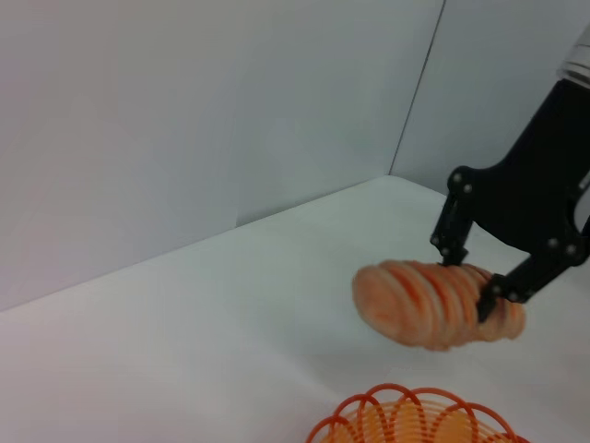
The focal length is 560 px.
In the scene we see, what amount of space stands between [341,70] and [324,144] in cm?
9.3

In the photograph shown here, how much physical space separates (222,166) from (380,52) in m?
0.29

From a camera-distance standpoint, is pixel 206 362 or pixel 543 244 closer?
pixel 543 244

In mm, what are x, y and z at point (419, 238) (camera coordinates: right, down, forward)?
(164, 18, 705)

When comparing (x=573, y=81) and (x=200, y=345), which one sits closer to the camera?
(x=573, y=81)

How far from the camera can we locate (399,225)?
73.0 cm

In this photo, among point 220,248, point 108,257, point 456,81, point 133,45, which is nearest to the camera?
point 133,45

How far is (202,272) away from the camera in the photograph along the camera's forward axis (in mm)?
530

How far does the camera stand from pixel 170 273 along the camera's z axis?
51.7 centimetres

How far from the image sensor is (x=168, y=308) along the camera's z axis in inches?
18.45

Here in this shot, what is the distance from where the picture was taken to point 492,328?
0.34 m

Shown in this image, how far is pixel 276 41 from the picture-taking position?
53.5 centimetres

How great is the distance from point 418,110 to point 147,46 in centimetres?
56.6

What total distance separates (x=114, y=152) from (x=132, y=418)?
0.20 meters

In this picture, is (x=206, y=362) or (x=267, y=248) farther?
(x=267, y=248)

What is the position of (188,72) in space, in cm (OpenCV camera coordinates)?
(-8.2, -12.4, 46.2)

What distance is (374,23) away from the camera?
67.1cm

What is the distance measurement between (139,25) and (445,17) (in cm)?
56.7

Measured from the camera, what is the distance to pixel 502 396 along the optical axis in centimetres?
45.3

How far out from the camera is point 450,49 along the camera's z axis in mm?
841

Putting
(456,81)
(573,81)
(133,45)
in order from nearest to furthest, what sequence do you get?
(573,81), (133,45), (456,81)

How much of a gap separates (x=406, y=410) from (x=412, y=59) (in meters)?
0.58

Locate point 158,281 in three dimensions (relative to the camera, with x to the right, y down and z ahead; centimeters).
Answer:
(-11.6, 5.2, 50.1)
